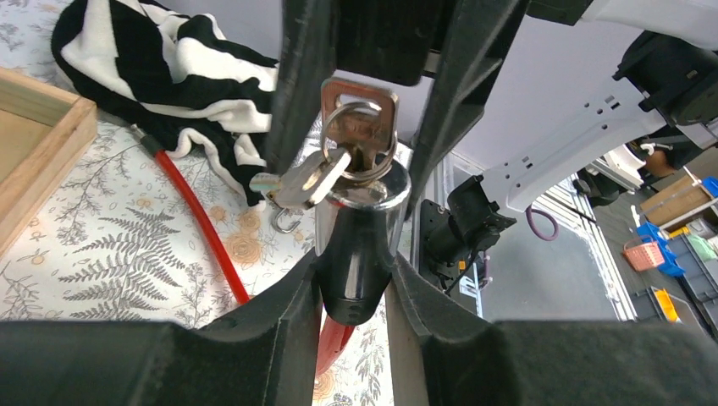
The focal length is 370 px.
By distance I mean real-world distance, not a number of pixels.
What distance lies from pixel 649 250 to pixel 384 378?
10.977ft

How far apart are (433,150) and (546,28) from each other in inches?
26.30

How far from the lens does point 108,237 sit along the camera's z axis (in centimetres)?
37.1

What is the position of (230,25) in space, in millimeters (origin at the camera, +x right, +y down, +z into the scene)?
(-248, -346, 690)

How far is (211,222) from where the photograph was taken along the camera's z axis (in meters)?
0.44

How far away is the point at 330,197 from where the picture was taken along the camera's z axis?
3.41 inches

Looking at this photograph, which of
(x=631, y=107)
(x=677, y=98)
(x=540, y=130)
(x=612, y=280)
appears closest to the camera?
(x=677, y=98)

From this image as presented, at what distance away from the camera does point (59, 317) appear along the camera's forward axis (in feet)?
1.03

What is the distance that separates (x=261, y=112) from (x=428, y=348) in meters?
0.50

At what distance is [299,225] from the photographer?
0.50 meters

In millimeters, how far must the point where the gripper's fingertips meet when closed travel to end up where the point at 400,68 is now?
83

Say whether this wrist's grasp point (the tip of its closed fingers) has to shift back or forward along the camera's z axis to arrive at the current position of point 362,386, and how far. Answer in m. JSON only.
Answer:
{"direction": "forward", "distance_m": 0.259}

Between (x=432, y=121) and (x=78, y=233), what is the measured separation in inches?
15.62

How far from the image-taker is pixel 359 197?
3.45 inches

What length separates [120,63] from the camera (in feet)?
1.42

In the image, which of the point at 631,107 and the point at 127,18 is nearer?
the point at 631,107

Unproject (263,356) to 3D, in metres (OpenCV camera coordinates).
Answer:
(-0.013, 0.021, 0.050)

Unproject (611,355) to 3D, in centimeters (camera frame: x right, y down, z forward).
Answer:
(2.2, 1.3, 3.2)

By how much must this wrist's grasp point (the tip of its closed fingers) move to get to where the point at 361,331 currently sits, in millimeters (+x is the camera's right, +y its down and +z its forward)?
(2, 136, 300)

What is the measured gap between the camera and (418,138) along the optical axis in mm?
110

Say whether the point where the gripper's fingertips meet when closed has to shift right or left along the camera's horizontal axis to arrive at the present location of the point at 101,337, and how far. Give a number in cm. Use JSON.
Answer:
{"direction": "left", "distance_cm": 2.1}

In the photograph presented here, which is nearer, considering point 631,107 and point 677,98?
point 677,98

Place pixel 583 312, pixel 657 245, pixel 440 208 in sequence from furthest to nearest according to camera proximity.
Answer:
1. pixel 657 245
2. pixel 583 312
3. pixel 440 208

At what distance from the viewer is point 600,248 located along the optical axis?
2.968 ft

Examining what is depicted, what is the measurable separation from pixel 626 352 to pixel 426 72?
15.1 centimetres

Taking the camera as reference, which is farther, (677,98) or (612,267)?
(612,267)

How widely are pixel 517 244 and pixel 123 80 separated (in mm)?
705
